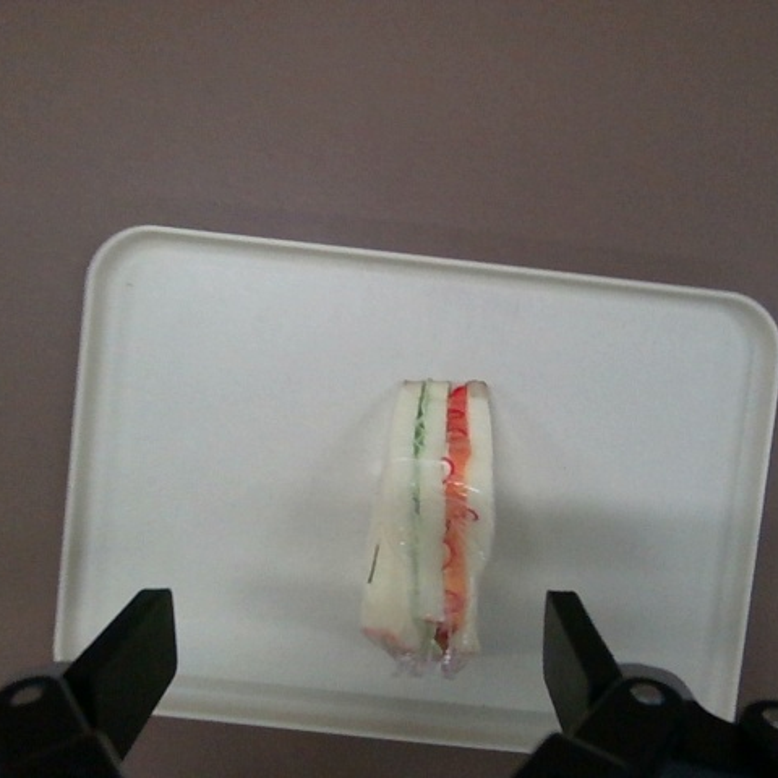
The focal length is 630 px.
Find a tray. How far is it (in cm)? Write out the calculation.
Pixel: (247, 360)
Endpoints: (72, 461), (756, 537)
Size in the image = √((756 − 72)² + (537 − 461)²) = 688 px
Real size ≈ 37.2 cm
Distance = focal length × real size ÷ size in the image = 630 × 37.2 ÷ 688 = 34.1 cm
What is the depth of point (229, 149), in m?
0.34
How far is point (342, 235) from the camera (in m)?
0.34
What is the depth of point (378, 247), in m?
0.34
